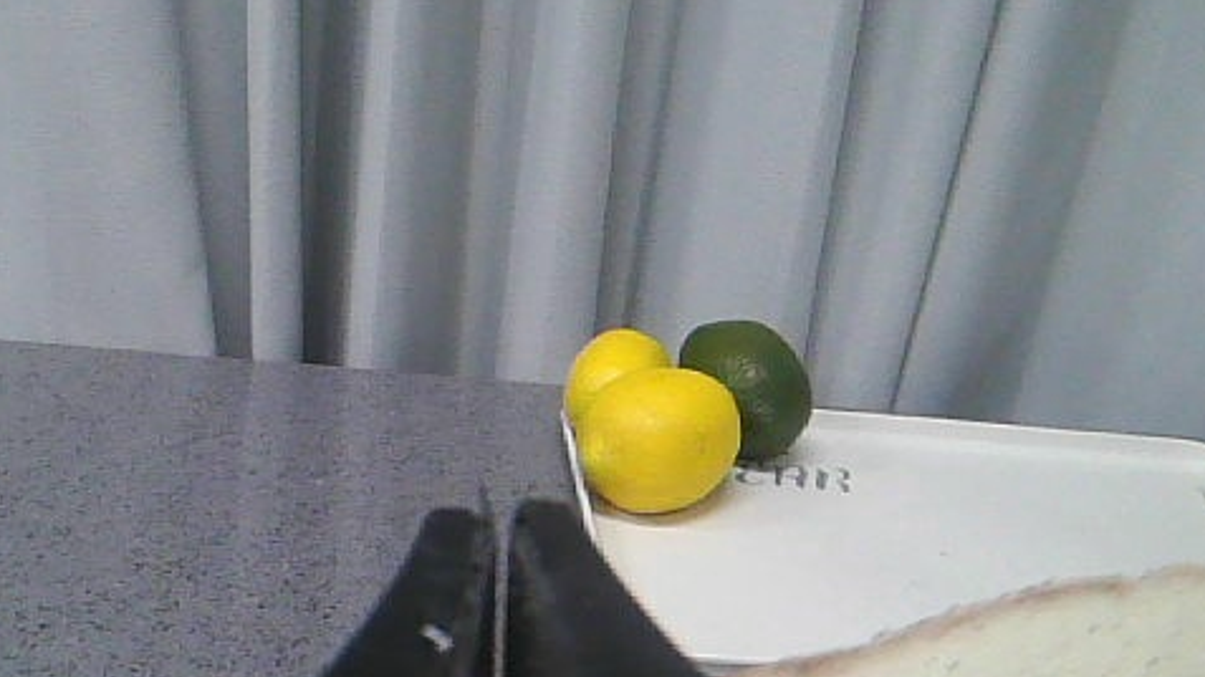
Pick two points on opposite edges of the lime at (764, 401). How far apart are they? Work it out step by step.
Physical span: about 7.3 cm
Edges: (717, 321), (790, 445)
Apparent span = sqrt((790 - 717)^2 + (445 - 321)^2) = 144 px
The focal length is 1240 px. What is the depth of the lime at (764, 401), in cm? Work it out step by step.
Depth = focal length * physical span / apparent span = 1240 * 7.3 / 144 = 62.9 cm
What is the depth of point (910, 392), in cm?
75.4
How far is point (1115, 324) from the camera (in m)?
0.764
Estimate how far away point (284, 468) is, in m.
0.587
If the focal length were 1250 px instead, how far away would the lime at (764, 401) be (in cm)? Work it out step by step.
Depth = focal length * physical span / apparent span = 1250 * 7.3 / 144 = 63.4 cm
